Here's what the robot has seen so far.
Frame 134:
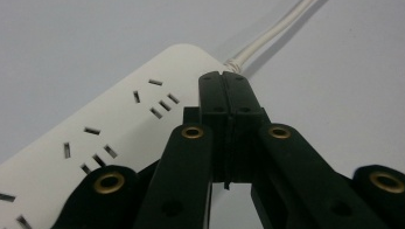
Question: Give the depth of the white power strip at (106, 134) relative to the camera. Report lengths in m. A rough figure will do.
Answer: approx. 0.12 m

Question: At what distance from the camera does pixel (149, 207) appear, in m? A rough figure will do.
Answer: approx. 0.05 m

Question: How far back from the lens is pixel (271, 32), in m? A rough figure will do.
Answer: approx. 0.20 m

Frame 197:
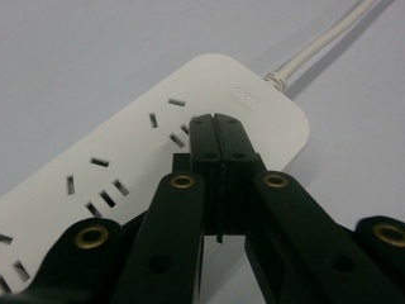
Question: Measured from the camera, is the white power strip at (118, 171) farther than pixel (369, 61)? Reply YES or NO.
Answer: NO

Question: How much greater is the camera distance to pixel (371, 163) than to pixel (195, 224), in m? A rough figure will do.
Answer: approx. 0.09 m

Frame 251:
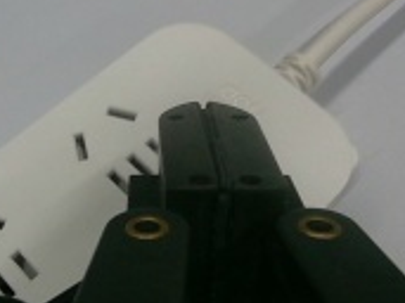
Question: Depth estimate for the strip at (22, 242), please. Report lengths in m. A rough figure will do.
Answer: approx. 0.11 m

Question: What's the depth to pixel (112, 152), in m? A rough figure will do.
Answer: approx. 0.13 m

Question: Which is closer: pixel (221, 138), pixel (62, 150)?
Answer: pixel (221, 138)

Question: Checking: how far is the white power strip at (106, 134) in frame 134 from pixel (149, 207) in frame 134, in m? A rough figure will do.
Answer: approx. 0.08 m

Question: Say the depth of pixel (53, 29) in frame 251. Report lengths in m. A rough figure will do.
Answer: approx. 0.19 m

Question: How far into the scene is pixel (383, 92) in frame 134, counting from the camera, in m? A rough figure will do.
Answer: approx. 0.21 m

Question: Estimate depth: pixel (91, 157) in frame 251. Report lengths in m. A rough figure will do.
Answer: approx. 0.13 m

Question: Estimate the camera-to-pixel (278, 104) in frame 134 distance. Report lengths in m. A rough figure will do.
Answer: approx. 0.19 m

